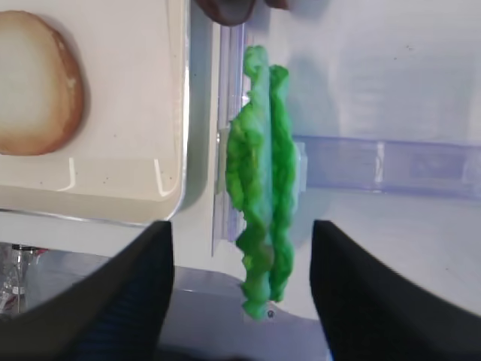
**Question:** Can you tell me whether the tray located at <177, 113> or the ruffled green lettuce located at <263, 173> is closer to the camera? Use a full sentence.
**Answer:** Depth-wise, of the tray located at <177, 113> and the ruffled green lettuce located at <263, 173>, the nearer is the ruffled green lettuce.

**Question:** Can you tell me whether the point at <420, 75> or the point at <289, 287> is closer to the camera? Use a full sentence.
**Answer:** Depth-wise, of the point at <420, 75> and the point at <289, 287>, the nearer is the point at <420, 75>.

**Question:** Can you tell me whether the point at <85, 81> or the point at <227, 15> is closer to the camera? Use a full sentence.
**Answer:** Depth-wise, of the point at <85, 81> and the point at <227, 15>, the nearer is the point at <227, 15>.

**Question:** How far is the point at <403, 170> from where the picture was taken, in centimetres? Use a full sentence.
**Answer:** Measured from the camera, the point at <403, 170> is 23.2 cm away.

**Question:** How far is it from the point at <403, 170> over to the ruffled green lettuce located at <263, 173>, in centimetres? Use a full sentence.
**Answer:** The 3D distance between the point at <403, 170> and the ruffled green lettuce located at <263, 173> comes to 14.9 cm.

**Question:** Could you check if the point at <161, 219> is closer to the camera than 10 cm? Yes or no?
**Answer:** No.

